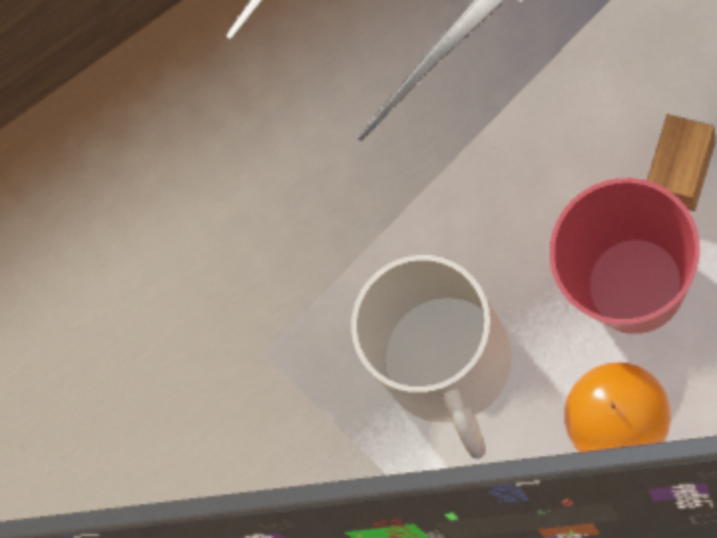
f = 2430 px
The estimated depth of the mug @ (433, 341) from the camera is 1.52 meters.
Seen from the camera, the surface at (461, 311) lies at a depth of 1.52 meters.
The surface at (96, 260) sits 1.58 meters from the camera.
